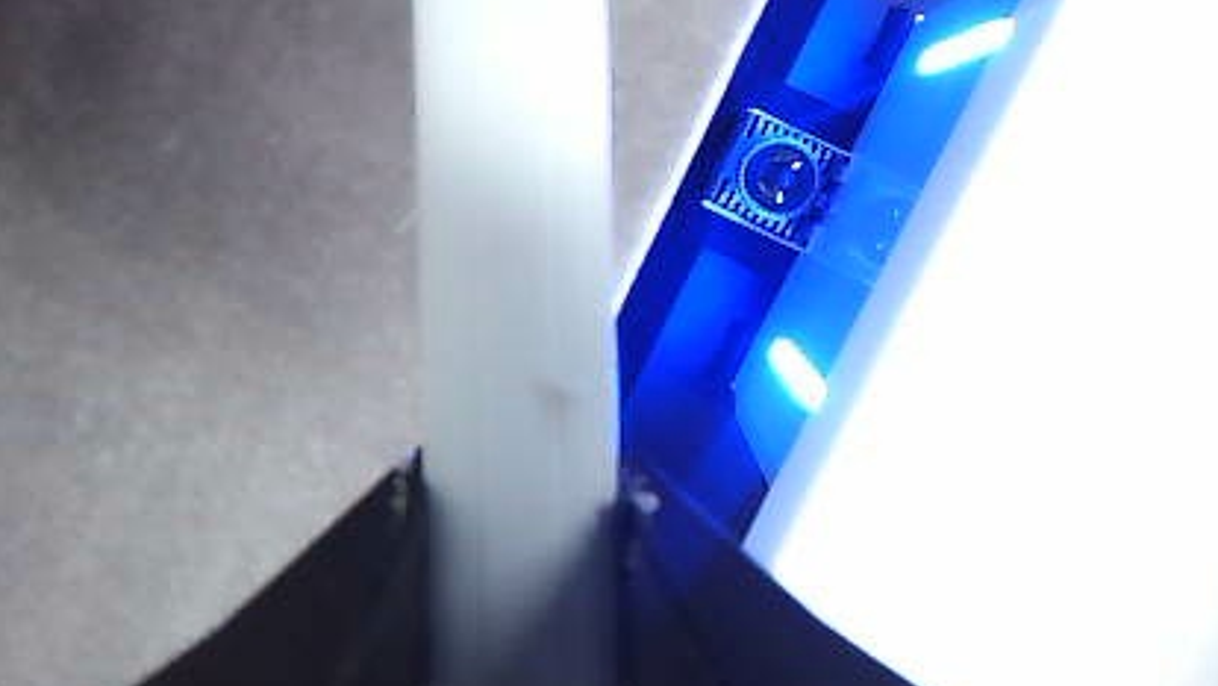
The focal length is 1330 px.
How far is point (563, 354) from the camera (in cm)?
11.6
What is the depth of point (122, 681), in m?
0.259
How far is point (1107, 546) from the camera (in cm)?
26.7
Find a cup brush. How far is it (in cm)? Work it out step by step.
Position in the image: (507, 266)
Edges: (419, 233), (610, 231)
Apparent size = sqrt((610 - 419)^2 + (233 - 231)^2) = 191 px
Real size: about 1.7 cm
Distance = focal length * real size / apparent size = 1330 * 1.7 / 191 = 11.8 cm
